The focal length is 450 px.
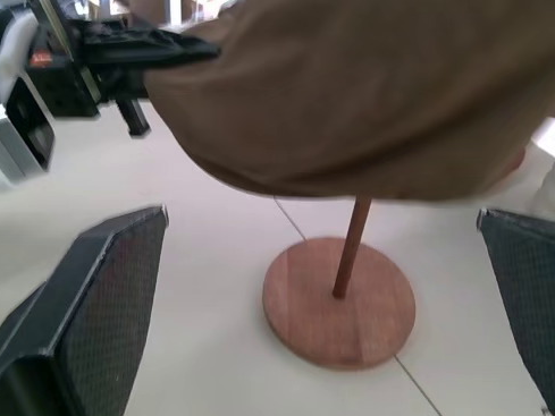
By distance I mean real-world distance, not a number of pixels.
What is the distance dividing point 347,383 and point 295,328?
6.2 centimetres

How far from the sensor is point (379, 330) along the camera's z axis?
0.402 meters

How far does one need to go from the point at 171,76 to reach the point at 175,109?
20 mm

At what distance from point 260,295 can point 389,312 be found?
0.392 ft

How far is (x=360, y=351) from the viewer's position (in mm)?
386

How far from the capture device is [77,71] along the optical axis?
24.2 cm

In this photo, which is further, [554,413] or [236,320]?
[236,320]

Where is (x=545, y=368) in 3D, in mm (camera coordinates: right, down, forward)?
(48, 29, 82)

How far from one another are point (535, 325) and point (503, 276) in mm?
14

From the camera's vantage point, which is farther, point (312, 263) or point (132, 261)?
point (312, 263)

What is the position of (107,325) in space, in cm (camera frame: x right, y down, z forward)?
(-2.7, 1.9, 7.1)

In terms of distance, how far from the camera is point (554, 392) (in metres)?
0.080

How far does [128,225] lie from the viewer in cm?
8.0

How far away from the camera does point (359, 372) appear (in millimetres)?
376

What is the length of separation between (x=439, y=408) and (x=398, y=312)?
8.7 cm

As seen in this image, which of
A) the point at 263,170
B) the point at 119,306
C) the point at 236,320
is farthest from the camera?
the point at 236,320

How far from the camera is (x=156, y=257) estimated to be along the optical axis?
0.095 meters

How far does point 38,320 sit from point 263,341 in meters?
0.345

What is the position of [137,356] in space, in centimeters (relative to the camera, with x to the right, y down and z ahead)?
(-2.6, 2.8, 8.5)

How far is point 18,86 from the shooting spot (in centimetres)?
22.5

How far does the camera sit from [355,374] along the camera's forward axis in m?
0.374

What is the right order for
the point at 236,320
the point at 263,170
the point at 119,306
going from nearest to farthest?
the point at 119,306, the point at 263,170, the point at 236,320

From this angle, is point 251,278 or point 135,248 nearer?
point 135,248
